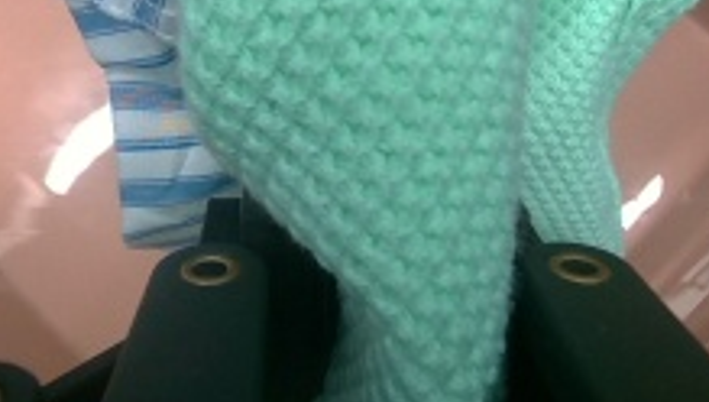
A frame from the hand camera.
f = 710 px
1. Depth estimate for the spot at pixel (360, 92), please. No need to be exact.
Approx. 7 cm.
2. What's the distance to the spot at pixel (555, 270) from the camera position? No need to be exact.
Approx. 8 cm.
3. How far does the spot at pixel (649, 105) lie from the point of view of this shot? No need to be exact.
Approx. 18 cm.
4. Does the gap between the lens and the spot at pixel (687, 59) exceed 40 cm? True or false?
False.
